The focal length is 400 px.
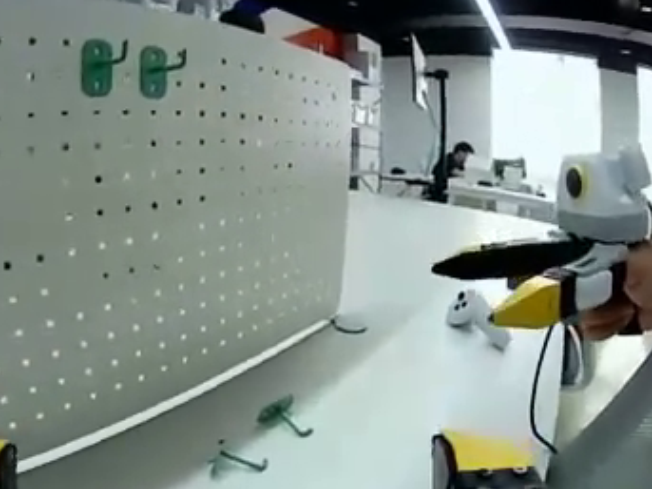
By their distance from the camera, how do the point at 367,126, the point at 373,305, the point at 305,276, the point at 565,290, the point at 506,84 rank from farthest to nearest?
the point at 506,84 > the point at 367,126 > the point at 373,305 > the point at 305,276 > the point at 565,290

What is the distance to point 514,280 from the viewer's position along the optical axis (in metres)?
0.327

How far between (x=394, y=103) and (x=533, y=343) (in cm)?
500.3

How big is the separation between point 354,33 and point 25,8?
4967 mm

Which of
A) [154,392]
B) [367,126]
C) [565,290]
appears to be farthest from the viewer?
[367,126]

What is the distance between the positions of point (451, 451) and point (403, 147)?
5.287 meters

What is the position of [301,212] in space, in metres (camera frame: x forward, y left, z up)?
(0.485, 0.029, 0.039)

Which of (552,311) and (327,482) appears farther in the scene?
(327,482)

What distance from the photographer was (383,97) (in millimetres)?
5160

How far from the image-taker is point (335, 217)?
556 mm

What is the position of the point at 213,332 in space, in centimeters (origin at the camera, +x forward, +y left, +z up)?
(39.4, 11.3, -9.0)

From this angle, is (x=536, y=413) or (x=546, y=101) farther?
(x=546, y=101)

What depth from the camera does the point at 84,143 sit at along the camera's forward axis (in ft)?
0.794

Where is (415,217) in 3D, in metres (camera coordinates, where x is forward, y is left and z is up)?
(1.580, -0.360, 0.105)

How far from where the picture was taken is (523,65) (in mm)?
4705

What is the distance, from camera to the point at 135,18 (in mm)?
253

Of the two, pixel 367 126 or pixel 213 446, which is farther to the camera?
pixel 367 126

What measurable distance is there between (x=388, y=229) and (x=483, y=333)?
74.2cm

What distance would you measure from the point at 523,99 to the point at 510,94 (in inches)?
8.04

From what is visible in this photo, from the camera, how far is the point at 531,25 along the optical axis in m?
3.948

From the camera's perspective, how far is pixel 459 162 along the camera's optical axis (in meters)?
4.267

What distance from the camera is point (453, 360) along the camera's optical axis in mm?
508

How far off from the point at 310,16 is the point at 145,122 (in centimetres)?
462.1
